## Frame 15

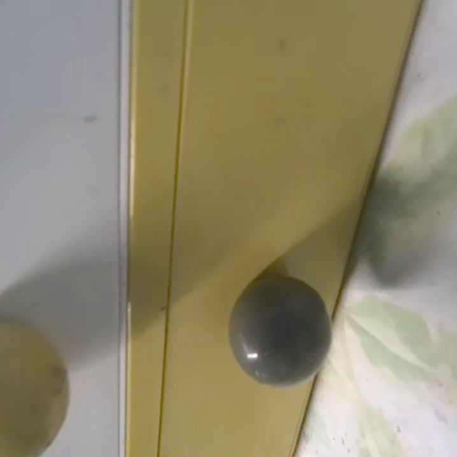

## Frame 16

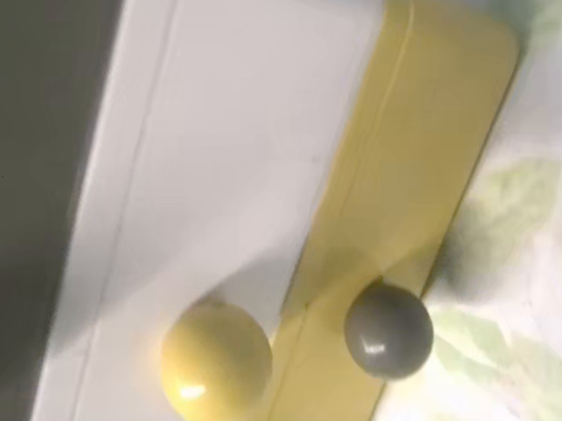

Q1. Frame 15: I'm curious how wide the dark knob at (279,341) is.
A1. 2.8 cm

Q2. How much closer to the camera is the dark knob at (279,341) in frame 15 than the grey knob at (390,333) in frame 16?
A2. 7.4 cm

